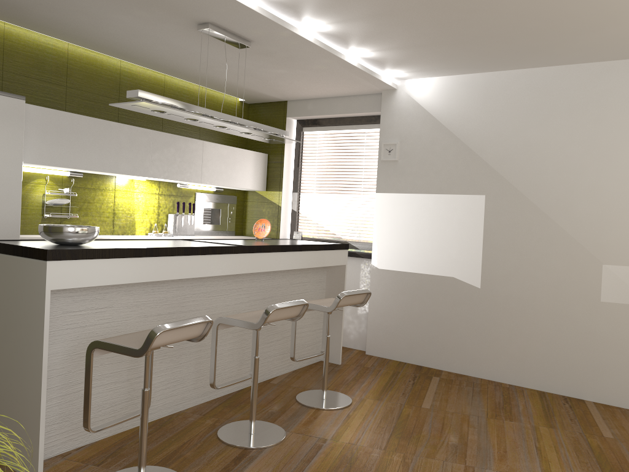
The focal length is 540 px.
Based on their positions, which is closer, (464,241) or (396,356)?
(464,241)

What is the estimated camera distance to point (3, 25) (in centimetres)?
410

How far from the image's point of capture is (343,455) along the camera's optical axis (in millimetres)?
3146

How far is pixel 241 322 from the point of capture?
315 centimetres

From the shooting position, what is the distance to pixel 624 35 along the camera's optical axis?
12.5 feet

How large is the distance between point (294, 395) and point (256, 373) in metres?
0.91

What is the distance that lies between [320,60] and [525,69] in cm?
179

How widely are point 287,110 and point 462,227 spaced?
2463mm

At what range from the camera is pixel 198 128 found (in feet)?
19.2

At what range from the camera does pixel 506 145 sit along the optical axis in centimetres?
480

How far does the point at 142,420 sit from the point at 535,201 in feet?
11.8

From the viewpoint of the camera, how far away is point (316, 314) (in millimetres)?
5073

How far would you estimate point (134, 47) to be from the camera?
4480 millimetres

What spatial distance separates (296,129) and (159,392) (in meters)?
3.69

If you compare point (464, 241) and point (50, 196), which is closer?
point (50, 196)

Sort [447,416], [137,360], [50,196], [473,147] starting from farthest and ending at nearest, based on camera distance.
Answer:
[473,147], [50,196], [447,416], [137,360]

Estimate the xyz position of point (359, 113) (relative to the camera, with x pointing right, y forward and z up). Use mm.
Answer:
(469, 5736, 1290)

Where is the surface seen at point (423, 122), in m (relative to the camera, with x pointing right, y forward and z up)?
(1.04, 5.22, 1.09)

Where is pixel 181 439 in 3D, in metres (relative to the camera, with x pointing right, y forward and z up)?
(-0.79, 3.23, -1.21)

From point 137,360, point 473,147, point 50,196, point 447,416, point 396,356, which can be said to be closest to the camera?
point 137,360

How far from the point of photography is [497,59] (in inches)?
177

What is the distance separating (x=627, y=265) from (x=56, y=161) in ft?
14.8

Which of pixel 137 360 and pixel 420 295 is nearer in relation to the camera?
pixel 137 360
